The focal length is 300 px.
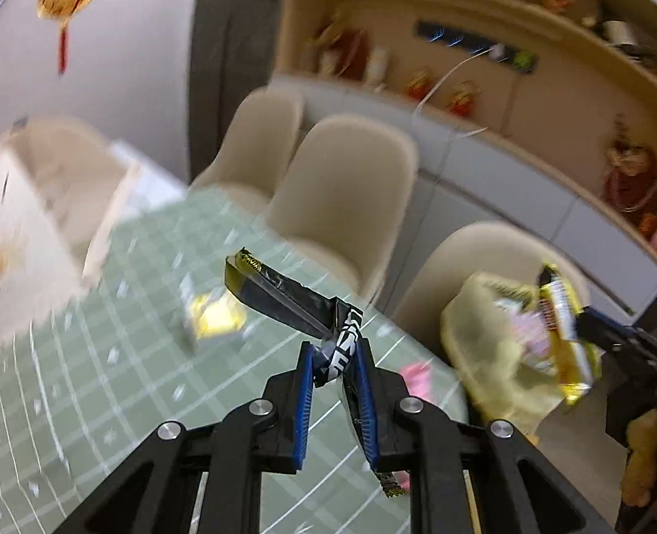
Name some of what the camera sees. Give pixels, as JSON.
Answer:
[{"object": "crumpled black wrapper", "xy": [286, 300]}, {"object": "green checked table", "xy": [68, 406]}]

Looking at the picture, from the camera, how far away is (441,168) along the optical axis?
0.856 m

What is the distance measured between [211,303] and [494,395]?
355 mm

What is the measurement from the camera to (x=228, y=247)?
462 mm

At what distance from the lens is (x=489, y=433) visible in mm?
59

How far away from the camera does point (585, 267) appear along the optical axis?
0.651m

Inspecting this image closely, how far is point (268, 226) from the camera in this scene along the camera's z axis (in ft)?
3.377

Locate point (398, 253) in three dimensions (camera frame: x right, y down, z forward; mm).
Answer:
(266, -51, 1106)

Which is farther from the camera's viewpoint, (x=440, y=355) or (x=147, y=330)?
(x=440, y=355)

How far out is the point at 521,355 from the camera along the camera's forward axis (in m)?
0.295

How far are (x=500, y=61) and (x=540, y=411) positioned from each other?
1.102 meters

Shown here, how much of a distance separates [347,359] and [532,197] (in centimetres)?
86.2

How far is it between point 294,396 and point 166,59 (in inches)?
81.02

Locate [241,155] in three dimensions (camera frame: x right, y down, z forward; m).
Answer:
(-0.376, -0.482, 1.186)

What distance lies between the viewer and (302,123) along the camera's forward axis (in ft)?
3.653

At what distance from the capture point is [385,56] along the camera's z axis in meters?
0.986

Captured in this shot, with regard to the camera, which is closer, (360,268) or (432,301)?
(432,301)

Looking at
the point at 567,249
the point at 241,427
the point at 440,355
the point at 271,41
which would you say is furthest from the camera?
the point at 271,41
